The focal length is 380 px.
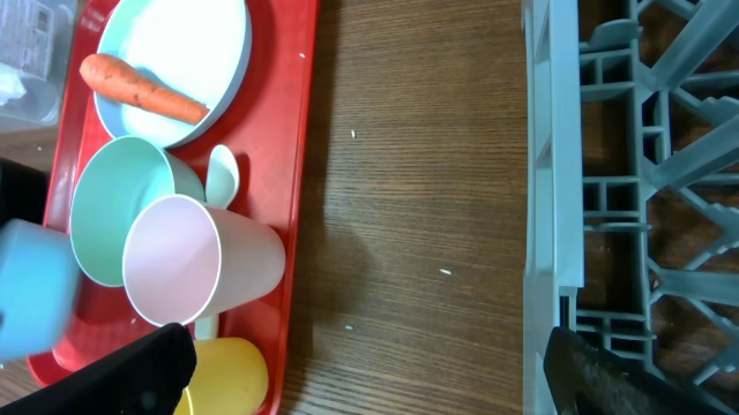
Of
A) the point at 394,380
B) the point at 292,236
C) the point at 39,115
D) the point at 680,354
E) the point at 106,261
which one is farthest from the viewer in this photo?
the point at 39,115

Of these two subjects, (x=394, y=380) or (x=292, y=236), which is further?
(x=292, y=236)

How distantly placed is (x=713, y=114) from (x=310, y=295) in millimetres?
254

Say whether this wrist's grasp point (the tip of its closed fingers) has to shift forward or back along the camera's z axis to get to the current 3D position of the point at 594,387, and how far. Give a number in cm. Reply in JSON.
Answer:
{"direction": "back", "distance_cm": 2.0}

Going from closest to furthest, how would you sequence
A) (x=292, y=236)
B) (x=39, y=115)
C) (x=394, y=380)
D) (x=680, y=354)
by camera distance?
(x=680, y=354), (x=394, y=380), (x=292, y=236), (x=39, y=115)

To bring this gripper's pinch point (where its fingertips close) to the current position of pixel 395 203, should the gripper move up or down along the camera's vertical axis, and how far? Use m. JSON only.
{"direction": "up", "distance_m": 0.037}

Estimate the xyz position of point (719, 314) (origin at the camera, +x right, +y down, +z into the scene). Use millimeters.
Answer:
(173, 53, 181)

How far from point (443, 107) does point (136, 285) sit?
222 mm

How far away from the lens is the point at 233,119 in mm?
318

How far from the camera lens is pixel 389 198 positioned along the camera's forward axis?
0.854 feet

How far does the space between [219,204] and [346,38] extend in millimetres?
165

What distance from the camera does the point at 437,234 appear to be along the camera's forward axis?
245 millimetres

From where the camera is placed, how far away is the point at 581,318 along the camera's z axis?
193mm

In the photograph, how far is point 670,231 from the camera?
0.198 meters

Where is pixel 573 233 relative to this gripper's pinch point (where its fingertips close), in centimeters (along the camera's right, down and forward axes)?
(7.0, -2.6, 3.1)

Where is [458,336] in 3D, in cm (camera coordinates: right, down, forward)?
(5.8, 8.0, 23.1)

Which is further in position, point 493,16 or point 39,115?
point 39,115

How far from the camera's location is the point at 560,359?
0.087 meters

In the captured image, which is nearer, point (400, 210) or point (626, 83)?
point (626, 83)

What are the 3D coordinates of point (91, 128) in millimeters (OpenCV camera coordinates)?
(-288, -82, 390)

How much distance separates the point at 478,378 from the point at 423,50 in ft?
0.725

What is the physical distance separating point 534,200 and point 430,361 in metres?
0.121

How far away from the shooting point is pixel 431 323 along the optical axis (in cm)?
23.8

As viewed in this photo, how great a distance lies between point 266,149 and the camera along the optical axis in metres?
0.302

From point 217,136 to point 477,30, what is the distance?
0.223 meters

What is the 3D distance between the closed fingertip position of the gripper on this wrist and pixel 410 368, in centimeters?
16.3

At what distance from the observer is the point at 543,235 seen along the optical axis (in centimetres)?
15.9
